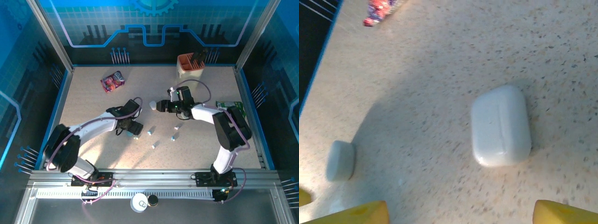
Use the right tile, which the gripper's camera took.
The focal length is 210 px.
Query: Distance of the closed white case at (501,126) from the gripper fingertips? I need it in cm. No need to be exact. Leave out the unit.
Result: 7
